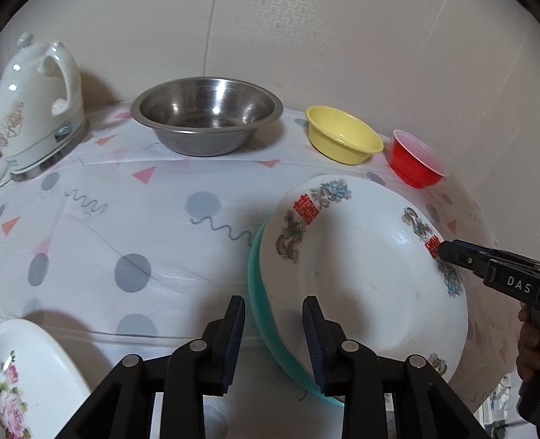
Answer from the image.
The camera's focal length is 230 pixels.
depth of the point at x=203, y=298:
14.5 cm.
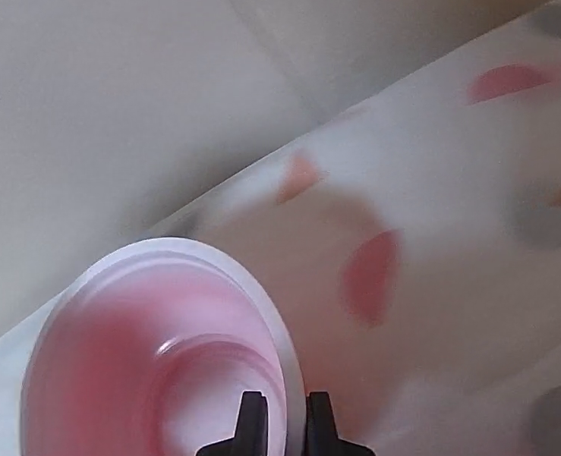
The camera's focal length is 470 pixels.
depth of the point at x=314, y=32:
22.9 cm.
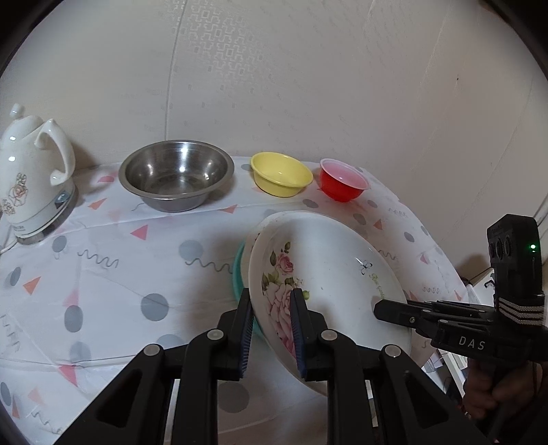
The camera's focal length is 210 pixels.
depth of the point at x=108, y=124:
25.5 cm.
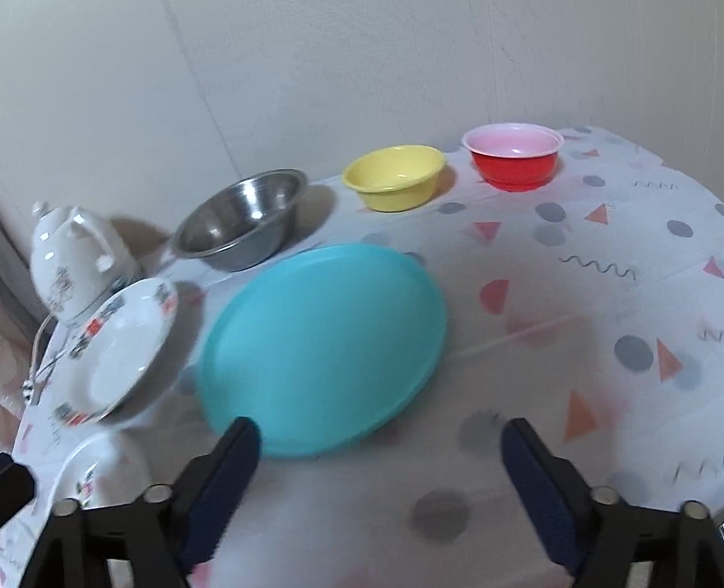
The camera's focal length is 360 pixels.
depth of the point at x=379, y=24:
38.4 cm.
